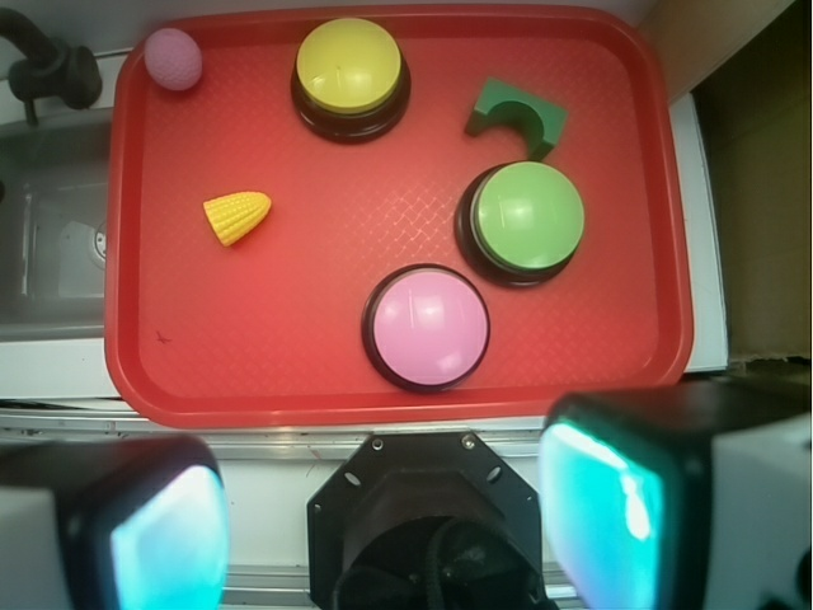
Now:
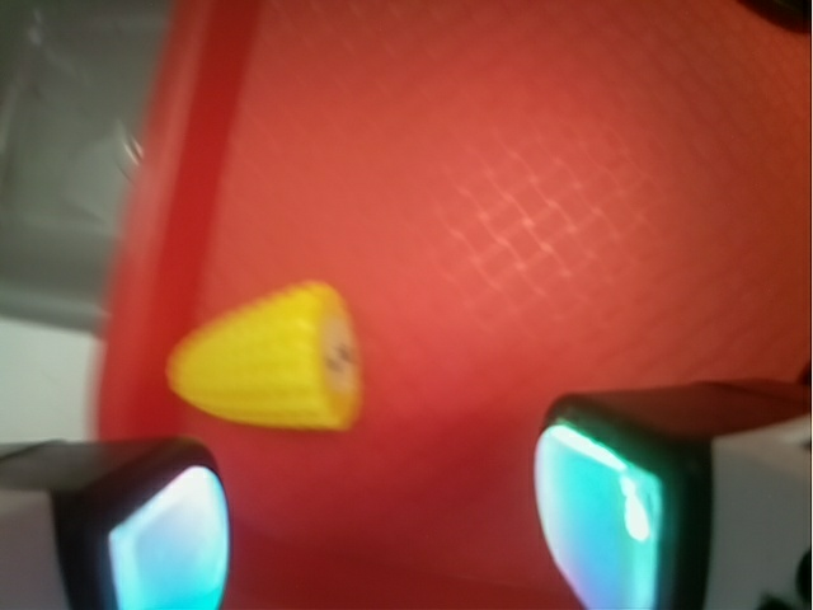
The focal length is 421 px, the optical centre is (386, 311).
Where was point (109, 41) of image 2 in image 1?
[58, 213]
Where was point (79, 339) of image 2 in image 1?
[69, 347]
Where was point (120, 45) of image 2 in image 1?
[63, 214]
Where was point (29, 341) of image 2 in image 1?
[46, 352]
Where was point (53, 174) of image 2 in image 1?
[44, 277]
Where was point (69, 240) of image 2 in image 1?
[57, 305]
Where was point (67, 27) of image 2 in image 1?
[36, 208]
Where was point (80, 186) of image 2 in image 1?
[58, 280]
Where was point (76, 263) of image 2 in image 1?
[62, 314]
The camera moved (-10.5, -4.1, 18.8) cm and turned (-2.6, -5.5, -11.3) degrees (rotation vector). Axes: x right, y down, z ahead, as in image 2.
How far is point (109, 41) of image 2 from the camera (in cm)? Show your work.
Match in image 1: (58, 213)
Lens distortion: too large to triangulate
Depth by eye ≈ 13.4 cm
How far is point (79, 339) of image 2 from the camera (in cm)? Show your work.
Match in image 1: (69, 347)
Lens distortion: too large to triangulate
Depth by eye ≈ 13.2 cm
